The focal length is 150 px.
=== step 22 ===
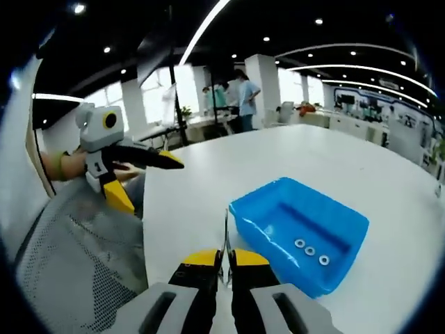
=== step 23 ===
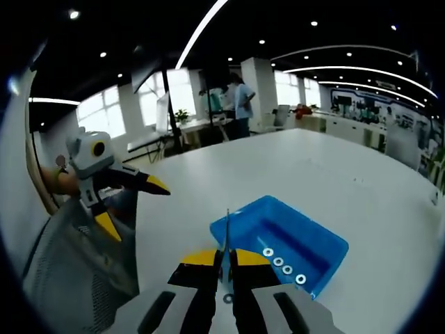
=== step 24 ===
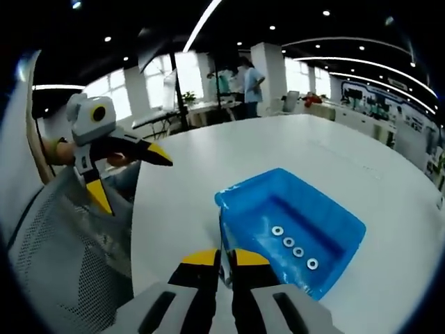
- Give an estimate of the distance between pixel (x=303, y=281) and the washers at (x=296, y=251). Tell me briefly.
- About 0.04 metres apart.
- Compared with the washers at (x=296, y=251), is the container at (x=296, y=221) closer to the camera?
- No
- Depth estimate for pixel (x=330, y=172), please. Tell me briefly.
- 0.29 metres, roughly.
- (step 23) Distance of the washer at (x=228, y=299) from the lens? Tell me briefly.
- Somewhere near 0.14 metres.
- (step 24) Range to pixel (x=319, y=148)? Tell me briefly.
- Looks like 0.41 metres.
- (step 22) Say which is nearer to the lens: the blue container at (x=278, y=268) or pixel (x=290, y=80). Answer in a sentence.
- That's the blue container at (x=278, y=268).
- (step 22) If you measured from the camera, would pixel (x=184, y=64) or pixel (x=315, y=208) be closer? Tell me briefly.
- pixel (x=315, y=208)
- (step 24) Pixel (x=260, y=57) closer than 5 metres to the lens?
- Yes
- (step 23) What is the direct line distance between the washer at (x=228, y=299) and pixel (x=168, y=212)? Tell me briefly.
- Somewhere around 0.23 metres.
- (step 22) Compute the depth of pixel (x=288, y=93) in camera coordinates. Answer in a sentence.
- It's 4.05 metres away.
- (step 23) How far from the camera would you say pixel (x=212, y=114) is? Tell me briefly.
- About 1.69 metres.
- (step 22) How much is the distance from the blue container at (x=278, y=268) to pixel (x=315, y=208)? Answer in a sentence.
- They're about 0.11 metres apart.
